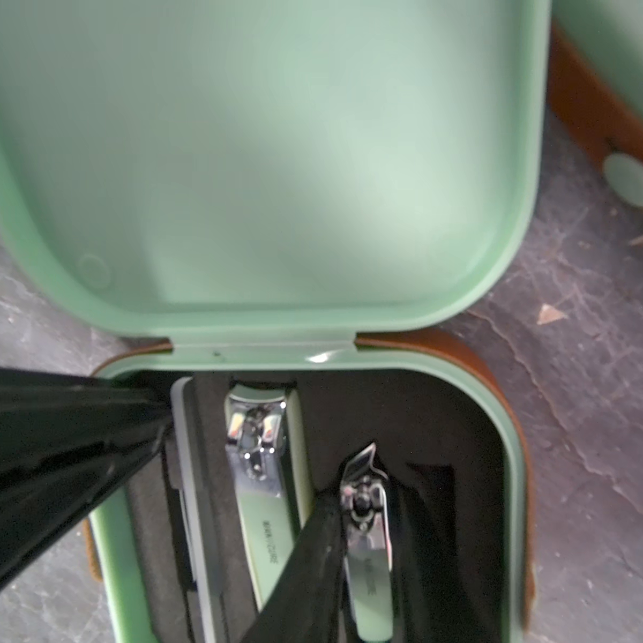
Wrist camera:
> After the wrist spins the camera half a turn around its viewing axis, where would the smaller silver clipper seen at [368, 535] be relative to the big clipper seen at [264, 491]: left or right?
Left
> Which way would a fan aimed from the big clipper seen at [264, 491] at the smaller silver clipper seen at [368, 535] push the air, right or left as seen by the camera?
Right
